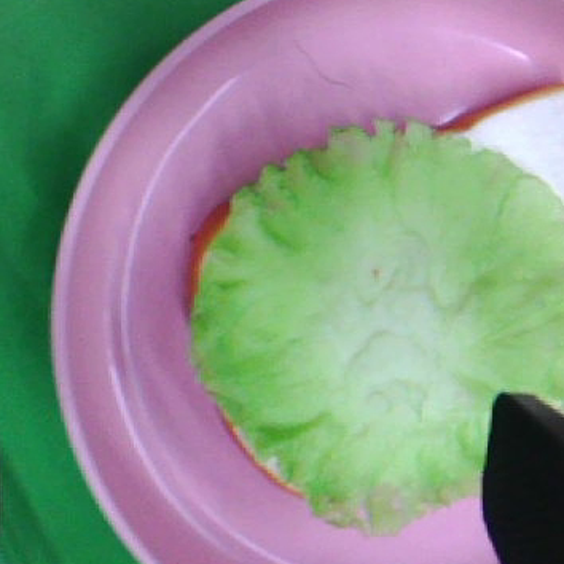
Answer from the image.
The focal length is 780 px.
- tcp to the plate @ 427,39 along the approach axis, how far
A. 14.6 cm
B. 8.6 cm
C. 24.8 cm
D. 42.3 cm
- A
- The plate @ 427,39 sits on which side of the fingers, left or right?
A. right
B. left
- A
